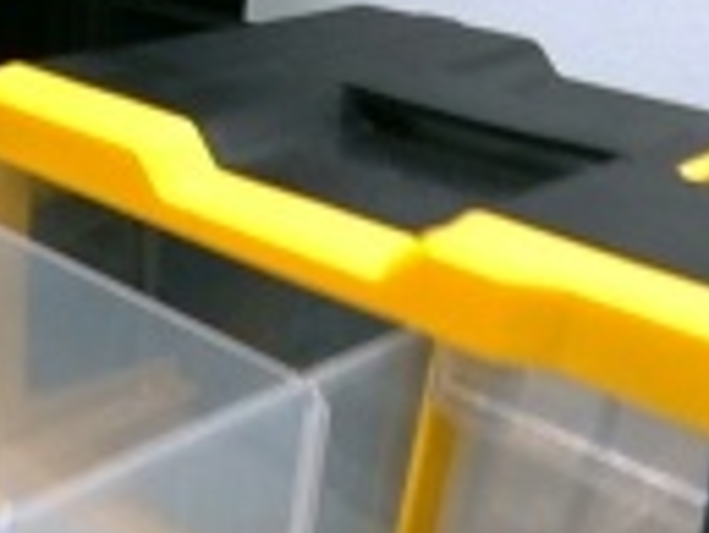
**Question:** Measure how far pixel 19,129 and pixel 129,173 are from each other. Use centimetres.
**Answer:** 3.6 centimetres.

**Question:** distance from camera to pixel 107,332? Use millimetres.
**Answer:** 241 millimetres.

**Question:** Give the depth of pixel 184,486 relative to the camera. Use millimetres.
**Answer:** 184 millimetres.

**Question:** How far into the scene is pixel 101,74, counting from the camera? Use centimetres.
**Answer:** 28.5 centimetres.

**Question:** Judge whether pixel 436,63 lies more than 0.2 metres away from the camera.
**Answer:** Yep.

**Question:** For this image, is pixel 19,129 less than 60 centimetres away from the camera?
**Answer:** Yep.

